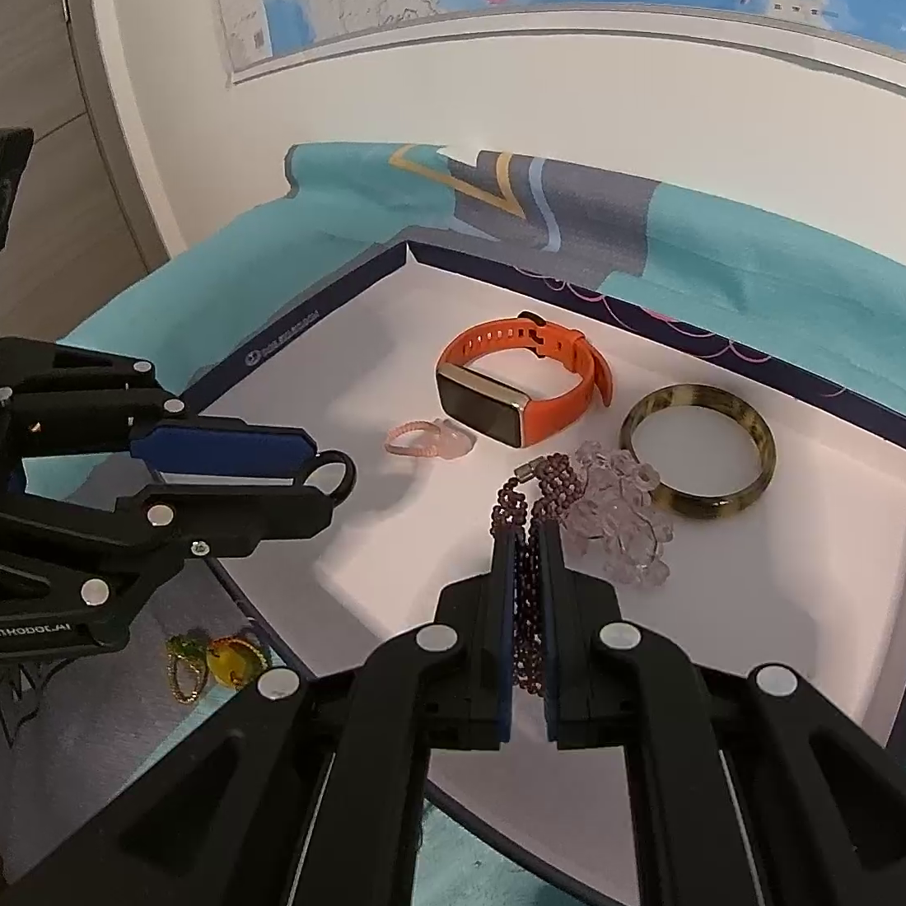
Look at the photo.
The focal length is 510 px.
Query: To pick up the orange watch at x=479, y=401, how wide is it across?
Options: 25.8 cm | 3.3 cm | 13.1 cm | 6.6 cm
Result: 6.6 cm
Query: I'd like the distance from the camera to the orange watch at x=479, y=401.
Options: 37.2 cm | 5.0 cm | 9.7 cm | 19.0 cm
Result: 19.0 cm
